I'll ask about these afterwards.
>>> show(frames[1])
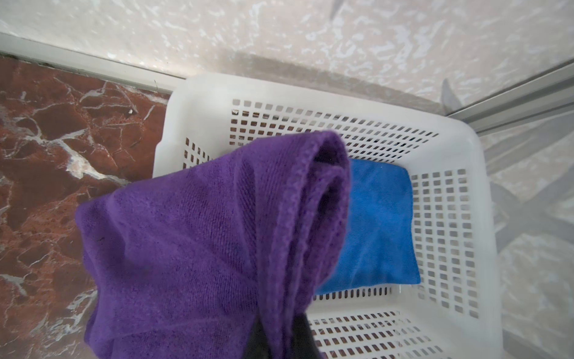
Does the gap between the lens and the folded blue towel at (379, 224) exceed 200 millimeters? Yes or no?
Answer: yes
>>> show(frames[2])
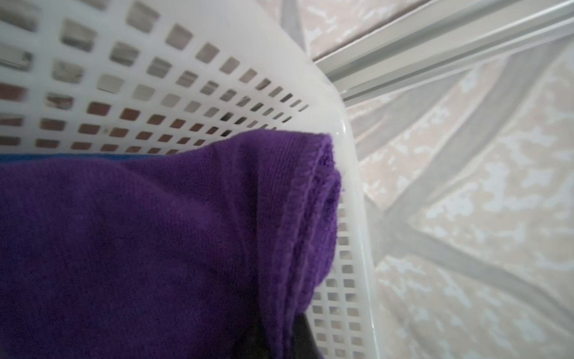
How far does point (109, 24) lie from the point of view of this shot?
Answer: Estimated at 56 millimeters.
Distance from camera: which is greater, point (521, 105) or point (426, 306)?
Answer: Point (426, 306) is more distant.
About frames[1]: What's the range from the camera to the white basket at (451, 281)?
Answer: Around 254 millimeters.
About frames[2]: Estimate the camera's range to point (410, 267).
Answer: The depth is 163 millimeters.
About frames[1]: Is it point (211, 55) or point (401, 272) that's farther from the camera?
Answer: Point (401, 272) is further away.
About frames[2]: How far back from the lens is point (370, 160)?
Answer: 178 millimeters.
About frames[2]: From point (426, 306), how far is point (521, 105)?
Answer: Close to 138 millimeters.
